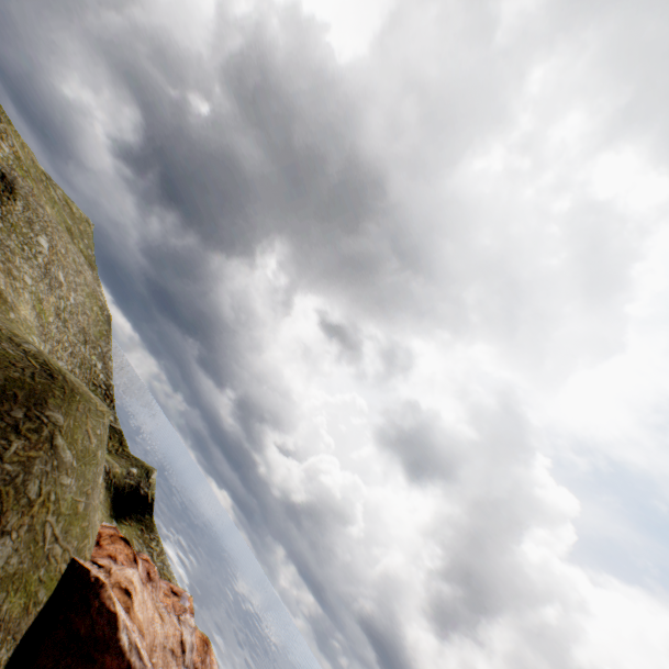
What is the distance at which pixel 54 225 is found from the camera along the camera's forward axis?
45.3 meters

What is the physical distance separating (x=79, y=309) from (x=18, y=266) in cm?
1376

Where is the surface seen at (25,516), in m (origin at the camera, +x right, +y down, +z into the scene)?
(-15.76, 9.25, 17.63)

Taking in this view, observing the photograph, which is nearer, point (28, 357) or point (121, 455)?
point (28, 357)

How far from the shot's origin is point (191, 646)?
29.8 meters

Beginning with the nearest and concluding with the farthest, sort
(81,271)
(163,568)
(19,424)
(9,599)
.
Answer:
(9,599) → (19,424) → (163,568) → (81,271)

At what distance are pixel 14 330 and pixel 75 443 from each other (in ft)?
32.6

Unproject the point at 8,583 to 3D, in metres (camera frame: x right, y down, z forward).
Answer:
(-15.50, 11.78, 16.43)

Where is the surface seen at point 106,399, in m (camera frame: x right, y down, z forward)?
(-31.64, 8.88, 47.78)

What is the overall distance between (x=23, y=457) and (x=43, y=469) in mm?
1270

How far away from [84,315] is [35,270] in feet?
38.7

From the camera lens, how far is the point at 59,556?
19766 millimetres

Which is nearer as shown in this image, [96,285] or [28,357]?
[28,357]

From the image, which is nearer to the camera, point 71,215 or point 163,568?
point 163,568

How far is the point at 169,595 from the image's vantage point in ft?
102

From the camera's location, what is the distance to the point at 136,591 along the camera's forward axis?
23731 mm

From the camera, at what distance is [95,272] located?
6453 cm

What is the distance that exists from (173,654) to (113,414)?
3063 centimetres

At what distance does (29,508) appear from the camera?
703 inches

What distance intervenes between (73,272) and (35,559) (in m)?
42.0

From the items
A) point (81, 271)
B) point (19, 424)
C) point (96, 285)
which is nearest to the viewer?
point (19, 424)

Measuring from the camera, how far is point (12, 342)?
22.7m

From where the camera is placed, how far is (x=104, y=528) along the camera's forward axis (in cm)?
2694
